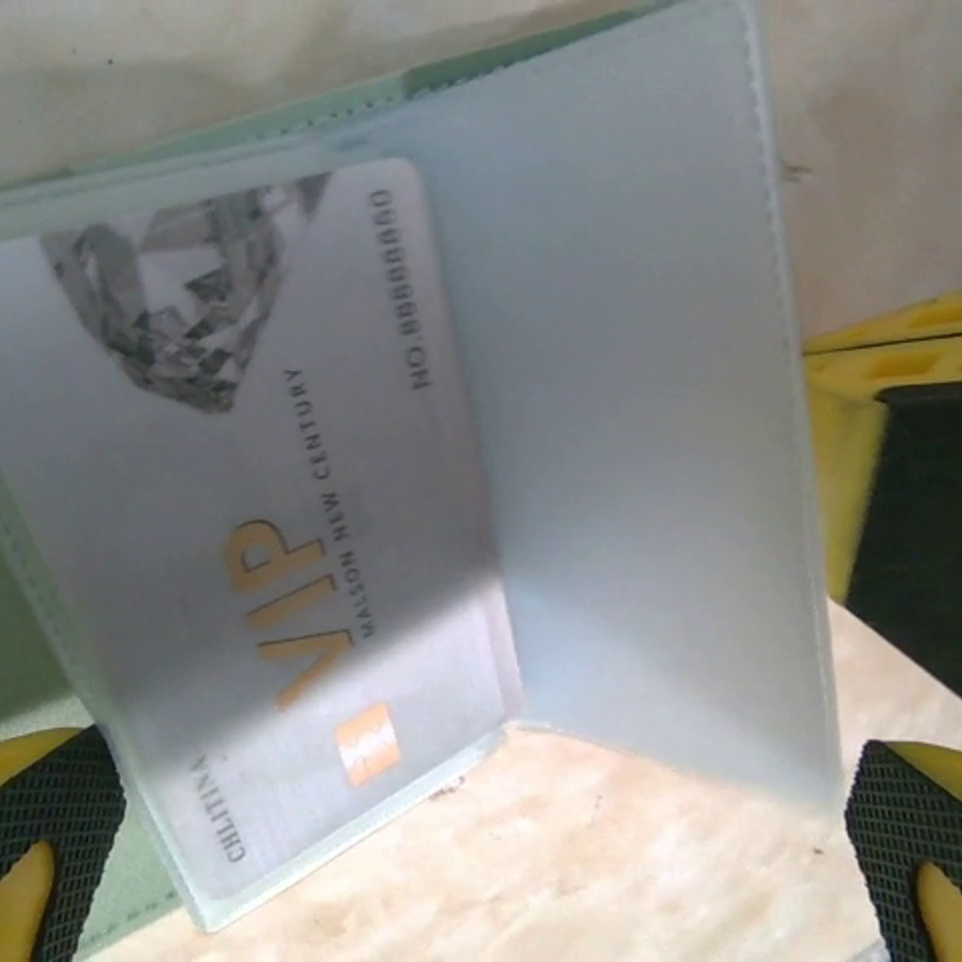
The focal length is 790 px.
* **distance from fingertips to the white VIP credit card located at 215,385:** 0.057 meters
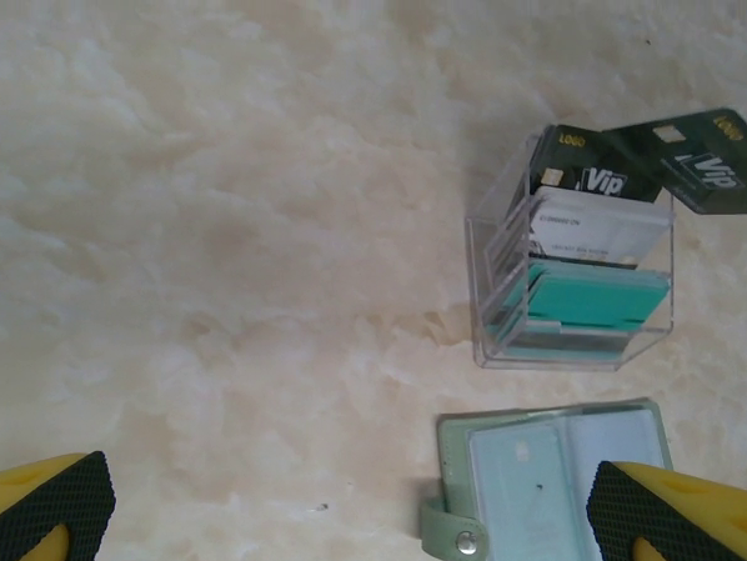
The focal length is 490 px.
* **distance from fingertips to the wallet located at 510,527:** 0.211 meters
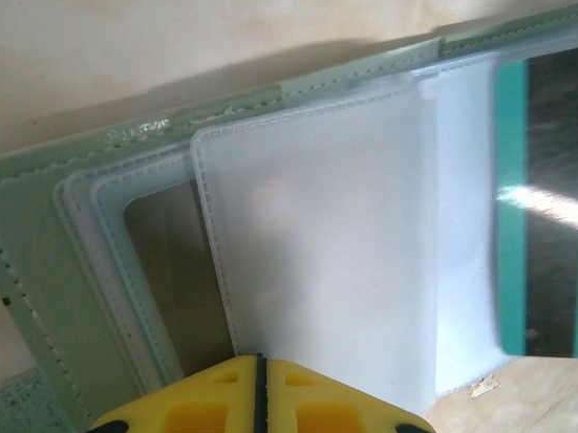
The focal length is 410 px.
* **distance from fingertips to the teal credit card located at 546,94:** 0.092 meters
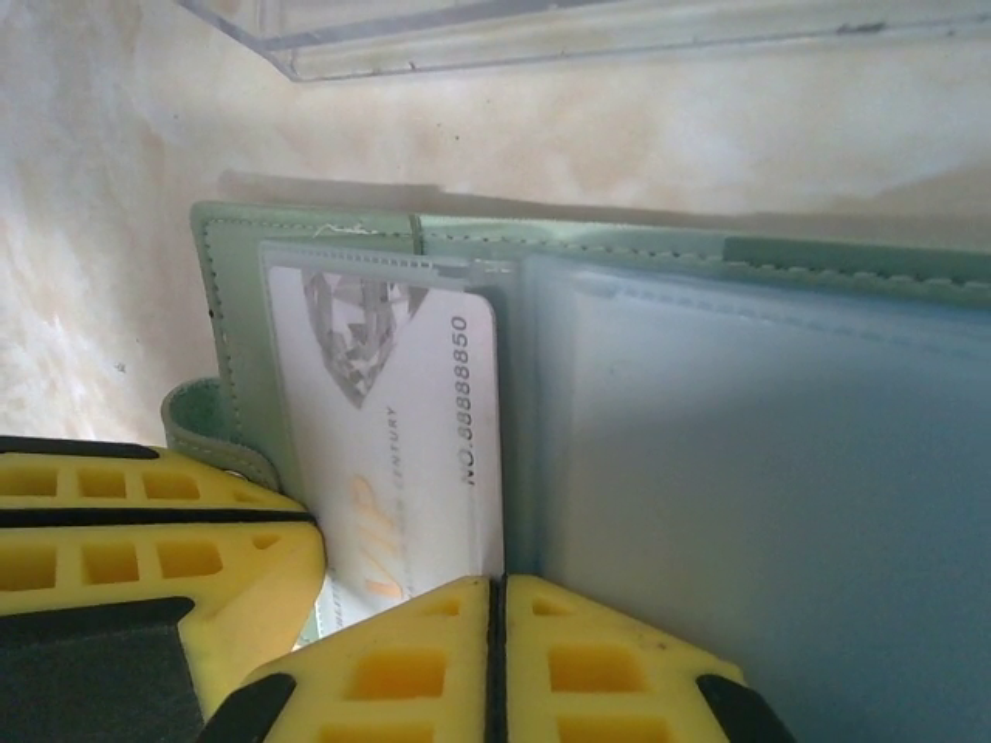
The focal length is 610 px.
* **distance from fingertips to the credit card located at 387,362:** 0.042 meters
